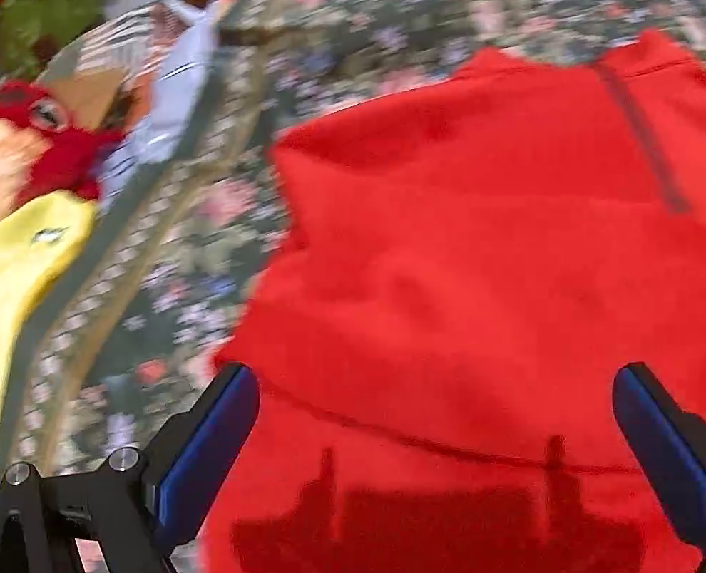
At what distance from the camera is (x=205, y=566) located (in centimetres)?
18.2

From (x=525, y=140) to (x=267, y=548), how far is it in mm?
304

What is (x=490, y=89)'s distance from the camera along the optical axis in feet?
0.97

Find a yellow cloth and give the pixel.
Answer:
(14, 285)

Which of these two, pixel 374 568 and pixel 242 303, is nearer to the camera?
pixel 374 568

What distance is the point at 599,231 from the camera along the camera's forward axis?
0.752 ft

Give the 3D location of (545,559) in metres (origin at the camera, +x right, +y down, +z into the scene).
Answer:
(0.079, 0.127, 0.157)

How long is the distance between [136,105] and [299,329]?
0.62 meters

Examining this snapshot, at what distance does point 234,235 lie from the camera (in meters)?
0.34

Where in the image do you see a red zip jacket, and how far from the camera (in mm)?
[563,285], 226 mm

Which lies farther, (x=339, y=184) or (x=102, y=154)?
(x=102, y=154)

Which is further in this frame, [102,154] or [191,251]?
[102,154]

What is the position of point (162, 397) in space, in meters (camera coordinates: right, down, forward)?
(-0.116, 0.067, 0.242)

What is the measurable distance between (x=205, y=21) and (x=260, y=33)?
96 mm

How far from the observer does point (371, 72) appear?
40.3cm

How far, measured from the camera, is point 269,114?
41.0 centimetres

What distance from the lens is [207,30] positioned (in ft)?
1.31

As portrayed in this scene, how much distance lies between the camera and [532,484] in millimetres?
177

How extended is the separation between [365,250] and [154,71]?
2.134ft
